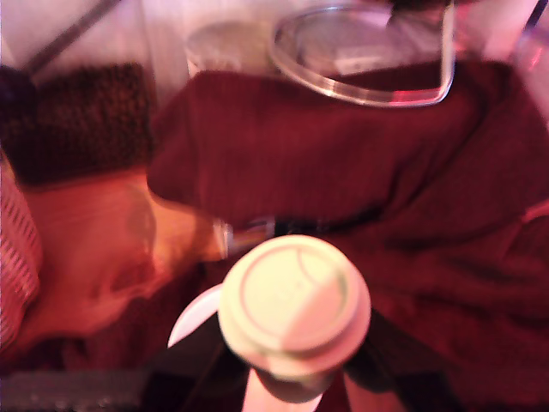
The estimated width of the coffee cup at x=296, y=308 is 0.033 meters.
